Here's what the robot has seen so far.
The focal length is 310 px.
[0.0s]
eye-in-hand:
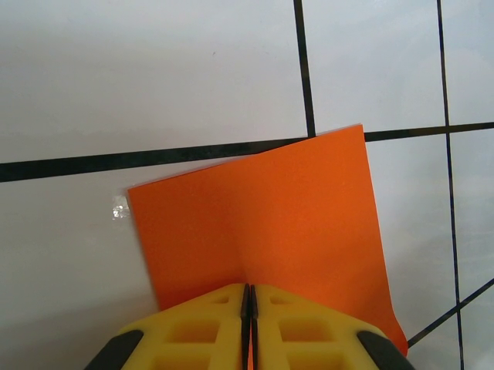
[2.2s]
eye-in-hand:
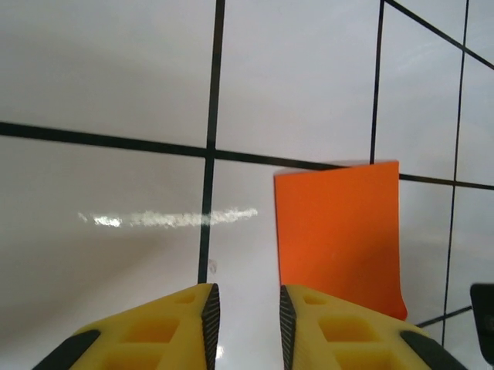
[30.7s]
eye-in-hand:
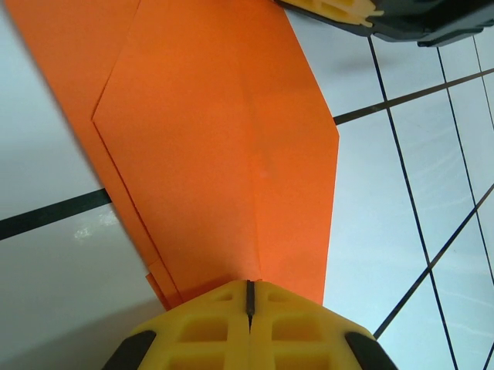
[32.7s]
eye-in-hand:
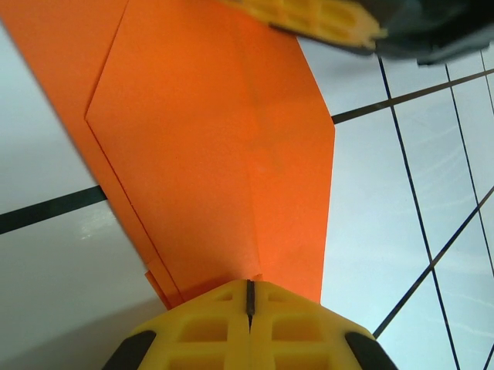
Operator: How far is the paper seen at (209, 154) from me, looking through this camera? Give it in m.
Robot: 0.095
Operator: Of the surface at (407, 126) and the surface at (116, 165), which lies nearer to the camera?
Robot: surface at (116, 165)
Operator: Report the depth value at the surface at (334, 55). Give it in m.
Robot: 0.143
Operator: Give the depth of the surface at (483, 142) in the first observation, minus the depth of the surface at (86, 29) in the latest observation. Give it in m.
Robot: 0.108
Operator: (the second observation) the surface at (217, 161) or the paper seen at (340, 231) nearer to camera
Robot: surface at (217, 161)
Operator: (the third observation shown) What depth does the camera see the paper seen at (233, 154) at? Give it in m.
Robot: 0.101
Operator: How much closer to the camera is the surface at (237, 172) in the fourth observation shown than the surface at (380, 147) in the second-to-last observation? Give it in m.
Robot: 0.060
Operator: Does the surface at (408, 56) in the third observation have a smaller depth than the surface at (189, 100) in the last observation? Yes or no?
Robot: No.
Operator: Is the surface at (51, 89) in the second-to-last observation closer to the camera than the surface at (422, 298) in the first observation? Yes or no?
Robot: Yes.
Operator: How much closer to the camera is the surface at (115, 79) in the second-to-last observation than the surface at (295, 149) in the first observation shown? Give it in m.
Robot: 0.024
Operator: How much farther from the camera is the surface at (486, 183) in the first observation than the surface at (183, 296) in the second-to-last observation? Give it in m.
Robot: 0.102
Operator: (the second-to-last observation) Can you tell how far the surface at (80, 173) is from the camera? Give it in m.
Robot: 0.074
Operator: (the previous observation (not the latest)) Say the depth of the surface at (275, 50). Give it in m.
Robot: 0.120
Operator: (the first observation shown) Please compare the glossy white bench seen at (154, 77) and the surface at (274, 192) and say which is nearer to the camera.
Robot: glossy white bench seen at (154, 77)
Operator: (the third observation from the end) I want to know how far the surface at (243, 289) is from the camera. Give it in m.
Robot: 0.129
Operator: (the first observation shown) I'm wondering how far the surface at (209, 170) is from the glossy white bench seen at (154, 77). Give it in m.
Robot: 0.029
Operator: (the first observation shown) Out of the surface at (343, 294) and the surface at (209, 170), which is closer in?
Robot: surface at (209, 170)
